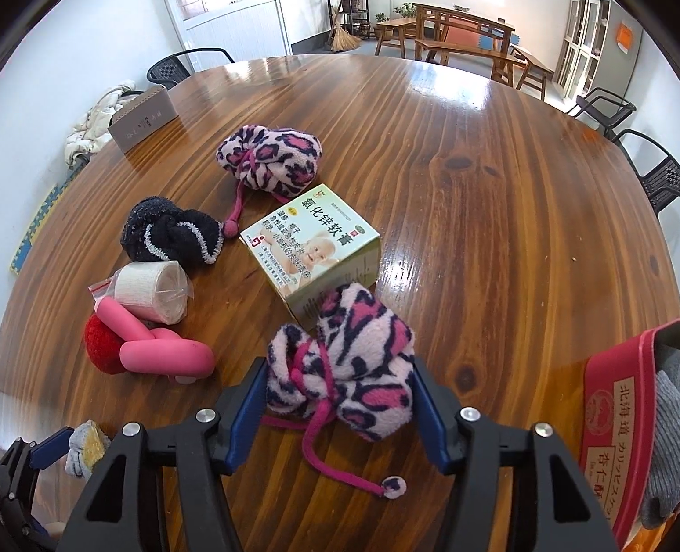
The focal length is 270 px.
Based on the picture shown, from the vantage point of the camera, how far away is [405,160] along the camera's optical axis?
202mm

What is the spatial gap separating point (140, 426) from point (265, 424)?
2.84 inches

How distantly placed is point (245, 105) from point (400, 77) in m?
0.218

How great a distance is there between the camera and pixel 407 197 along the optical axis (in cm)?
18.2

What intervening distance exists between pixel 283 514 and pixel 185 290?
141mm

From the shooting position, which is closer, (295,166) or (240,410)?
(240,410)

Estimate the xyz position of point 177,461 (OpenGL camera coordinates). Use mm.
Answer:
(-43, -48, -48)

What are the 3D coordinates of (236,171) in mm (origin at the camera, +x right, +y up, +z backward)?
(-78, 80, -183)

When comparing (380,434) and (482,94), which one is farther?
(482,94)

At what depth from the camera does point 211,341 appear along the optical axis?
14.2 centimetres

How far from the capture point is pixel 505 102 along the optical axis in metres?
0.273

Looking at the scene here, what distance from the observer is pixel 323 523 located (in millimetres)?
92

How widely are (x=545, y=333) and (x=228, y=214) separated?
23.4 cm

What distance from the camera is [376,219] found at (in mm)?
174

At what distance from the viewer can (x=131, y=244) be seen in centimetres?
13.6

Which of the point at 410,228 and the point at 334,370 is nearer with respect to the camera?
the point at 334,370

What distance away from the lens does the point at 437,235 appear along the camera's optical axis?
16.5 cm

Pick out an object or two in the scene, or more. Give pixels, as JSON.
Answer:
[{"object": "red container", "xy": [615, 415]}]
